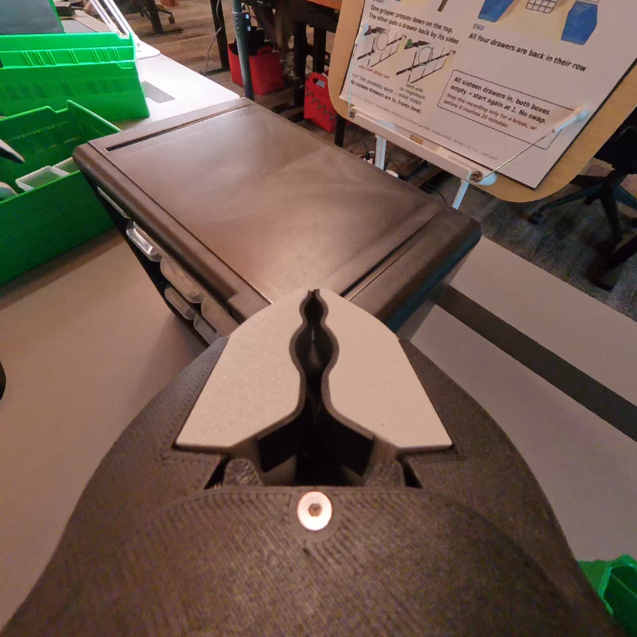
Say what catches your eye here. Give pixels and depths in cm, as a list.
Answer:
- black cabinet [268,199]: 18.7 cm
- instruction board [492,62]: 28.2 cm

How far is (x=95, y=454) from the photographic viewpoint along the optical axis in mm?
291

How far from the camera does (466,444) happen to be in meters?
0.066

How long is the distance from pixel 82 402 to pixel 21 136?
0.465 meters

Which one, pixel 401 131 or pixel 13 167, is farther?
pixel 13 167

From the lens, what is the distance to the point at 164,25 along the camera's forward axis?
3.354m

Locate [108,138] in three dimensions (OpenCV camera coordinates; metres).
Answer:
(-0.159, -0.137, 0.213)

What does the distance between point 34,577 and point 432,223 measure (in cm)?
41.8

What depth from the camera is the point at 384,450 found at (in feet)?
0.213

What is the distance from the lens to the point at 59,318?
1.214 ft

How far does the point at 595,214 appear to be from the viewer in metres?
1.767

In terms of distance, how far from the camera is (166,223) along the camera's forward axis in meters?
0.169

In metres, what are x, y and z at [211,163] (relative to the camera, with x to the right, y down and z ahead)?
(-0.077, -0.113, 0.204)

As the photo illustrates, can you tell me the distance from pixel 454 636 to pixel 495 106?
15.82 inches

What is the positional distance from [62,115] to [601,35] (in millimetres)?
720

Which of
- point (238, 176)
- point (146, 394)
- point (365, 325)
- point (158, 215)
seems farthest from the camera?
point (146, 394)

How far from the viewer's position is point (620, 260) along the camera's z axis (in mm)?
1510

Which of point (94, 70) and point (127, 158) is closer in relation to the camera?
point (127, 158)
